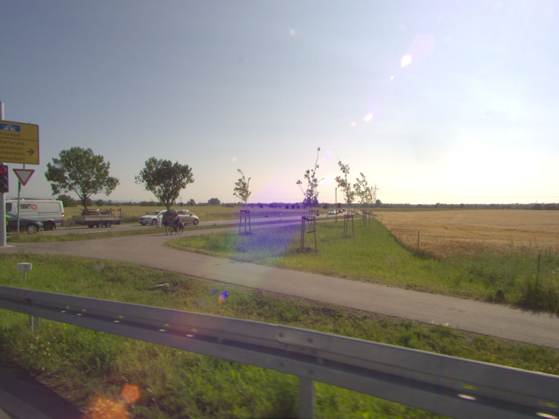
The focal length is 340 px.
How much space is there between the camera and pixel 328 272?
12.1 metres

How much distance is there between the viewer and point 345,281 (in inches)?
432

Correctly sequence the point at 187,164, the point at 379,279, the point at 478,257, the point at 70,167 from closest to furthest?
the point at 379,279
the point at 478,257
the point at 70,167
the point at 187,164

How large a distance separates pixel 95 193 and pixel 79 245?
3616 cm

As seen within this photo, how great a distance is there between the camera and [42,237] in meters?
17.7

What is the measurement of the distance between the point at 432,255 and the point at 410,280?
18.6ft

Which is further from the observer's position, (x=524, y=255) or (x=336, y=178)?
(x=336, y=178)

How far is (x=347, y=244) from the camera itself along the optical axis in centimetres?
2119

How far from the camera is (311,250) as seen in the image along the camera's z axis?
1703 cm

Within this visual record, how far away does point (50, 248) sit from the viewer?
1489 centimetres

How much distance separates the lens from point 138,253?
1433cm

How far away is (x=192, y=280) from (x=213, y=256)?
469cm

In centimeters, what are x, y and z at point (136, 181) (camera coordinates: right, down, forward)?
(-2232, -415, 5295)

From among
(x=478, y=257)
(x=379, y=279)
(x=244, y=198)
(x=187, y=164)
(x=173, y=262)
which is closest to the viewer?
(x=379, y=279)

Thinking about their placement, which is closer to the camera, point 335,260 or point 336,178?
point 335,260

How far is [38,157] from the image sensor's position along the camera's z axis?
15.5 m

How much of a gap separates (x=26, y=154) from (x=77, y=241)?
489cm

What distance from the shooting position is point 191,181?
5910 cm

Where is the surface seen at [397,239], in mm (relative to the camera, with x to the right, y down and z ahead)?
(8684, 2132, 25377)

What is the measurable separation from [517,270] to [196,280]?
11793 millimetres

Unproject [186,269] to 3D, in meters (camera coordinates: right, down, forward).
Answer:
(-3.11, 1.92, 11.31)

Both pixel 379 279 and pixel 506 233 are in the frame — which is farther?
pixel 506 233

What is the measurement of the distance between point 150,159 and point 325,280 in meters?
48.4
